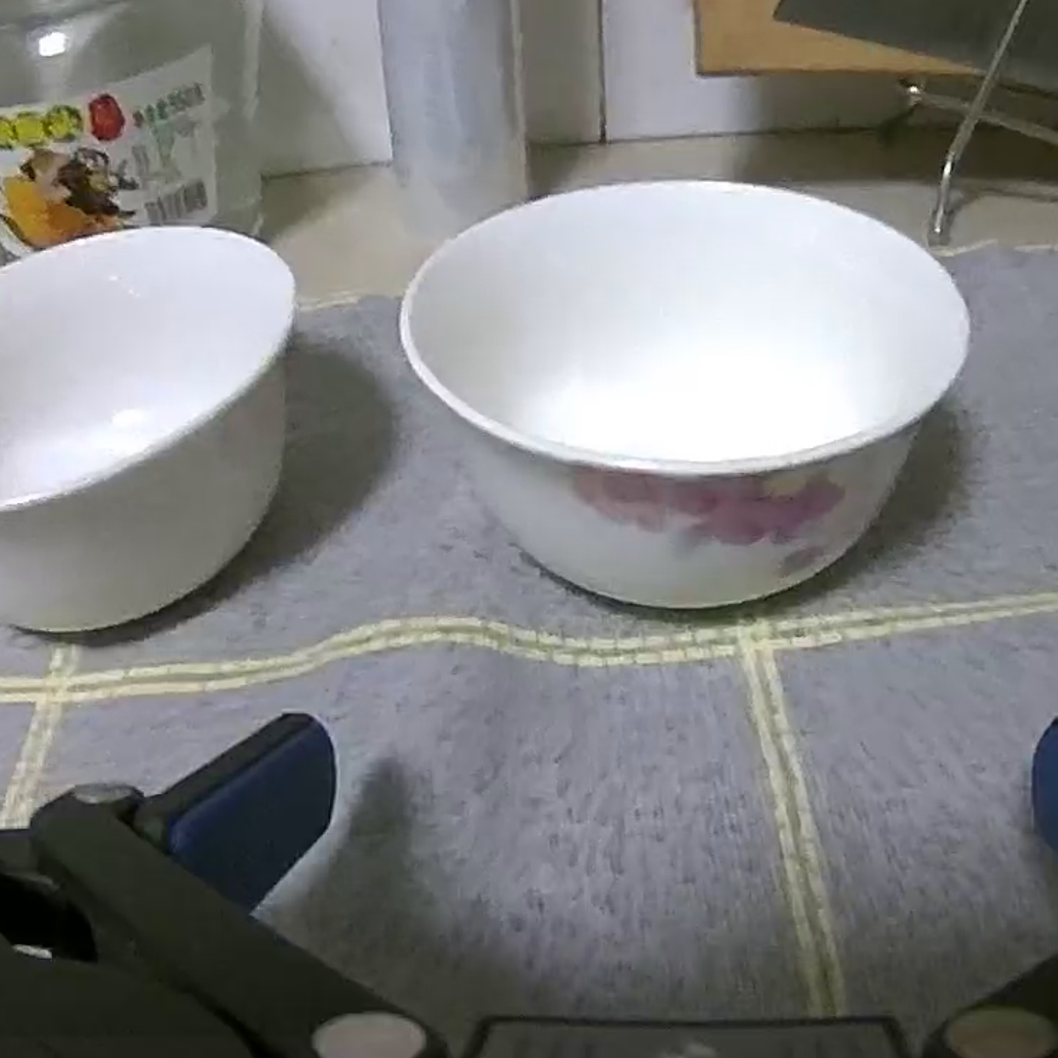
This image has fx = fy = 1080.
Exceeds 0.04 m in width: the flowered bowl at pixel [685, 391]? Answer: Yes
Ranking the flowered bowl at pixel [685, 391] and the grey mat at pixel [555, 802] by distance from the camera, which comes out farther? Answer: The flowered bowl
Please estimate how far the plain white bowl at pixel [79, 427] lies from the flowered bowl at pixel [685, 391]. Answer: Approximately 0.152 m
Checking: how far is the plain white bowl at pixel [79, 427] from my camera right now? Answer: Approximately 0.239 m
